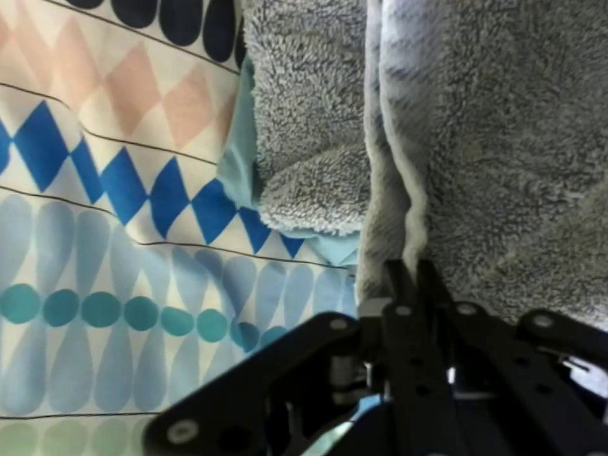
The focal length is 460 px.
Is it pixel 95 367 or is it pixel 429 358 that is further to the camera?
pixel 95 367

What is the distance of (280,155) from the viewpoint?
0.209 m

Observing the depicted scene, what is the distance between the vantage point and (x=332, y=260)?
0.828 feet

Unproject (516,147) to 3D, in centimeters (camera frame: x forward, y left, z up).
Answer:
(17.5, -8.2, 3.1)

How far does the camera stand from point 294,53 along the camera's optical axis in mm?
194

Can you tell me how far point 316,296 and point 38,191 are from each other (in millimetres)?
143

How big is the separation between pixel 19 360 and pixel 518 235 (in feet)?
0.707

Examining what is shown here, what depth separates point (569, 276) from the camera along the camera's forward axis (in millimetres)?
177

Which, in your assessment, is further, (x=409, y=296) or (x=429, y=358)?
(x=409, y=296)

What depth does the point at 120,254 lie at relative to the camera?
0.225m

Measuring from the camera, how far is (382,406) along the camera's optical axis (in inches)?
3.65

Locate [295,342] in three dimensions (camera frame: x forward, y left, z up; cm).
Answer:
(11.2, 0.2, -2.8)

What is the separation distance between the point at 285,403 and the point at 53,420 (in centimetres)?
16.3

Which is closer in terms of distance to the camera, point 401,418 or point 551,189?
point 401,418

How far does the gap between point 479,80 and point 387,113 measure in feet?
0.128

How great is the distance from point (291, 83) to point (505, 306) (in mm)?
126

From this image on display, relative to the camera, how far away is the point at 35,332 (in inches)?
8.31

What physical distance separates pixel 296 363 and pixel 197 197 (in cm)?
13.2

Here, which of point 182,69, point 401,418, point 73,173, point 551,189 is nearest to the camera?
point 401,418

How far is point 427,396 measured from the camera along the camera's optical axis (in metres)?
0.085

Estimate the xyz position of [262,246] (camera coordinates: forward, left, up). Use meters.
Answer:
(0.237, 0.021, -0.010)

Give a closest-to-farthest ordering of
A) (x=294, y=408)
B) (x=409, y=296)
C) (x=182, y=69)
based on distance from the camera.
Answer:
(x=294, y=408) → (x=409, y=296) → (x=182, y=69)

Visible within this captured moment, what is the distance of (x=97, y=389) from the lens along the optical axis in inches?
8.69
